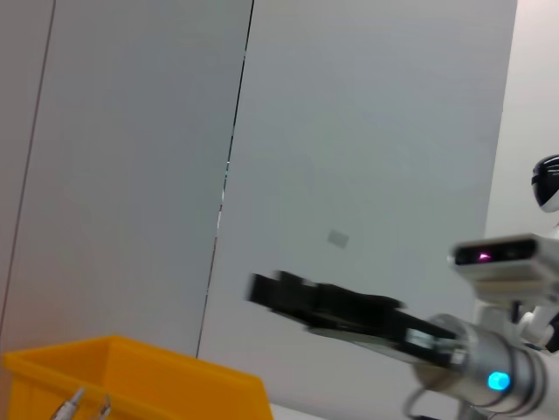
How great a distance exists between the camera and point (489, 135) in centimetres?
75.9

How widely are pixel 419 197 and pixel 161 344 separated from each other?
1.401ft

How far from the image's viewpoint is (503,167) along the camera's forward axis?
2.418 meters

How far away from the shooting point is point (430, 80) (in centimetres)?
78.4

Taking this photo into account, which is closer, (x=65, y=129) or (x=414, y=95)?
(x=65, y=129)

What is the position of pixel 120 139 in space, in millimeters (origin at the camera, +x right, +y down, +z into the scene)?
(-172, -82, 599)

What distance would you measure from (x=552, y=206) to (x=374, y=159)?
143.6cm

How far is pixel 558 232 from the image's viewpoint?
192.7cm

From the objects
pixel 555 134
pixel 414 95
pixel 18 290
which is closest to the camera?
pixel 18 290

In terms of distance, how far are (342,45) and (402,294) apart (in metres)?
0.389

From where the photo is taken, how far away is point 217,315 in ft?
2.829

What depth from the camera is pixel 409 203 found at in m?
0.783

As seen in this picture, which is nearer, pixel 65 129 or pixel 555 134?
pixel 65 129

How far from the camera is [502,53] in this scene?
75.9 cm

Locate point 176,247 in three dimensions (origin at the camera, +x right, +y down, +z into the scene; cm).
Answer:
(-13.7, 4.9, 75.3)

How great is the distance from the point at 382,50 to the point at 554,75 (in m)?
1.946

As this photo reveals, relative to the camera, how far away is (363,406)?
789 millimetres

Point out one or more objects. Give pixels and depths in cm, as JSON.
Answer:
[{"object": "trash can", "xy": [131, 376], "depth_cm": 55.7}]
